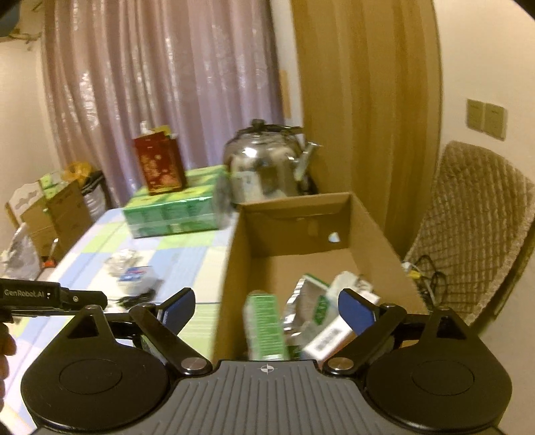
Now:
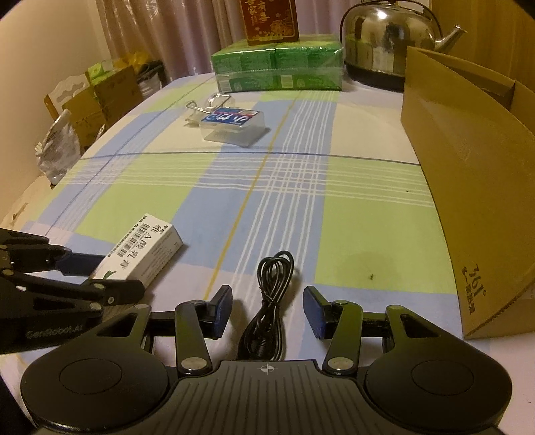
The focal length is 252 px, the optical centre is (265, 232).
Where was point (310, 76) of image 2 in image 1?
[192, 222]
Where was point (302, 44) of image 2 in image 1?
[185, 194]
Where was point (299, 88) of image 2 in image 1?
[187, 232]
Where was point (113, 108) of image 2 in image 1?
[63, 223]
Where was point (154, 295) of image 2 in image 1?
hidden
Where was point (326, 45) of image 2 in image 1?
[203, 193]
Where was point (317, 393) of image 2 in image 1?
on the gripper
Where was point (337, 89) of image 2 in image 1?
[215, 228]
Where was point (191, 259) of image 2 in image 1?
hidden
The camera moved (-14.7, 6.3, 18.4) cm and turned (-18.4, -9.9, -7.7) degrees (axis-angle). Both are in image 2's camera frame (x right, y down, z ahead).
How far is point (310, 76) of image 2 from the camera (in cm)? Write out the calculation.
In image 1: (192, 222)
Lens distortion: too large to triangulate
Depth by eye ≈ 41.0 cm
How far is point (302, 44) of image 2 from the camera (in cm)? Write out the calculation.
In image 1: (185, 194)
Lens distortion: too large to triangulate
Depth by eye ≈ 38.7 cm
